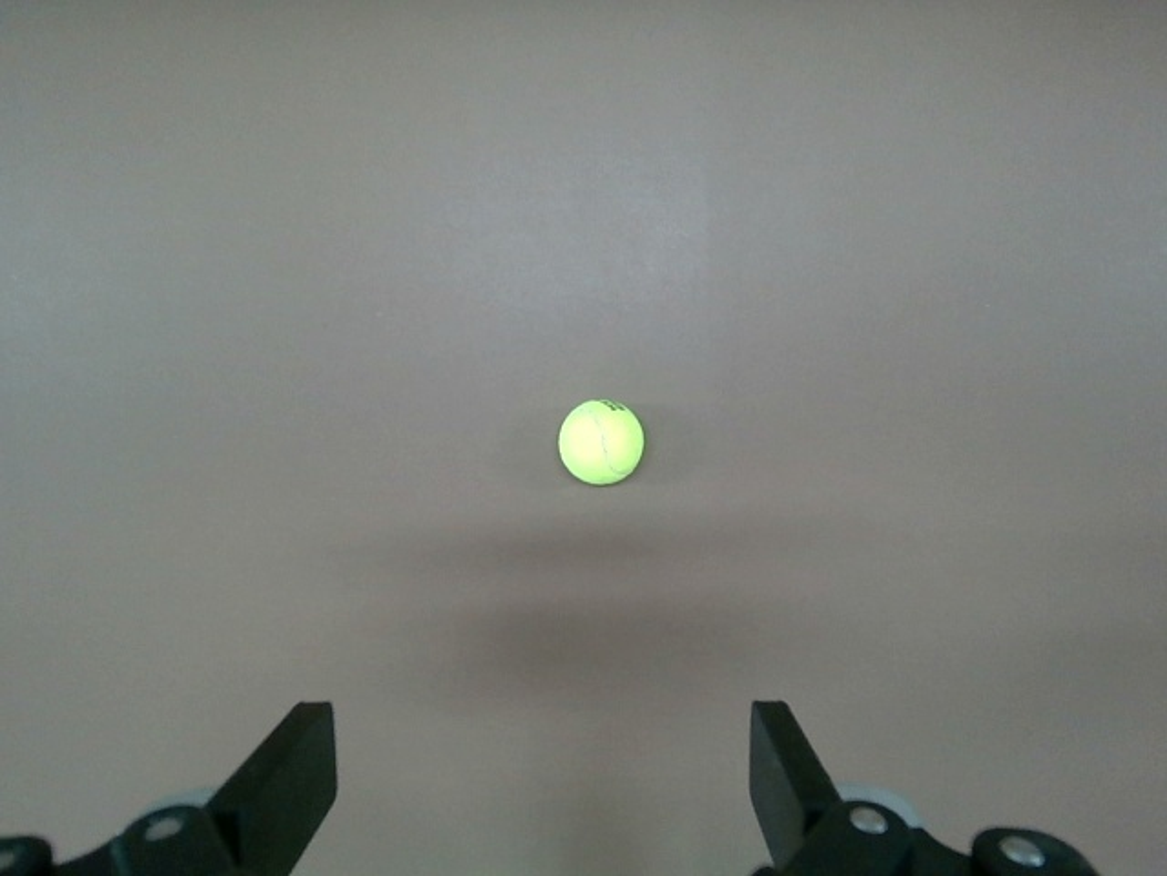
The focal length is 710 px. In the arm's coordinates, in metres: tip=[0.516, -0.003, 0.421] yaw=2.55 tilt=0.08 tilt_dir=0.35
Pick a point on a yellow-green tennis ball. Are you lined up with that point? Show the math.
Yellow-green tennis ball: at (602, 437)
Where the gripper would land: (597, 454)
Gap right in the image ≈ 0.004 m
Gap up in the image ≈ 0.014 m
Image right, in the arm's axes = (cos(yaw), sin(yaw)) = (cos(2.55), sin(2.55)) = (-0.830, 0.558)
Image up, in the arm's axes = (-sin(yaw), cos(yaw)) = (-0.558, -0.830)
Move = gap right * image right + gap up * image up = 0.004 * (-0.830, 0.558) + 0.014 * (-0.558, -0.830) = (-0.011, -0.009) m
New position = tip + move = (0.516, -0.003) + (-0.011, -0.009) = (0.505, -0.012) m
Length of the move = sqrt((-0.011)^2 + (-0.009)^2) = 0.014 m
Lined up (within 0.02 m)? 0.014 < 0.02, so yes
